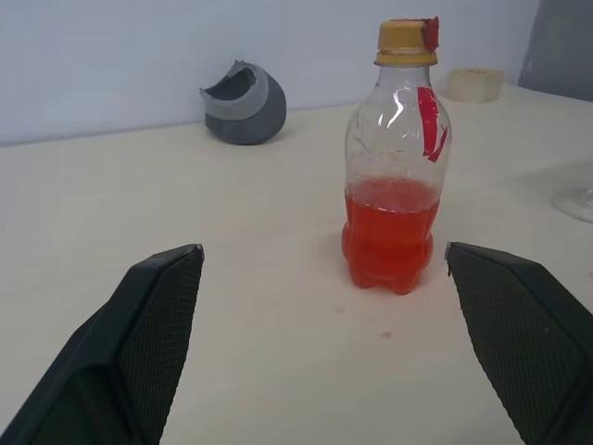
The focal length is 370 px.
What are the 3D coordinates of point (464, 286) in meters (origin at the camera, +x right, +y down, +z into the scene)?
(0.044, 0.016, 0.094)

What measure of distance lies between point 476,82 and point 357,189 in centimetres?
59.8

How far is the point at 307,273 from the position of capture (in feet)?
0.908

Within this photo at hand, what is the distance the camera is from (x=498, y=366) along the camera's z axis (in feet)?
0.255

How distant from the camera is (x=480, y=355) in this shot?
0.085 metres

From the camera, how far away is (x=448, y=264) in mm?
103

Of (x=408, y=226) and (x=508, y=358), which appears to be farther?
(x=408, y=226)

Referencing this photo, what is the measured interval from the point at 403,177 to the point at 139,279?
174mm

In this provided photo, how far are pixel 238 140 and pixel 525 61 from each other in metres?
0.748

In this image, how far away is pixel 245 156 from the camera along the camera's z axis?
49.2 centimetres

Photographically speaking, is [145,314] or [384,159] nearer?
[145,314]

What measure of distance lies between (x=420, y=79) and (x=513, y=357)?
0.524 feet

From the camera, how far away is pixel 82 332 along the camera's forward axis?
0.063m

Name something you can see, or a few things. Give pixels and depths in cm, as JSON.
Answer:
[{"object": "translucent red-orange drink", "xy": [389, 233], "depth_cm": 23.2}]

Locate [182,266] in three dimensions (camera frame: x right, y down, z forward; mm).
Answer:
(-26, 10, 87)

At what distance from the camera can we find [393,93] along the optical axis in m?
0.198

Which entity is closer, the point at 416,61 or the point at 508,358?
the point at 508,358

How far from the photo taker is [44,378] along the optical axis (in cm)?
5.7
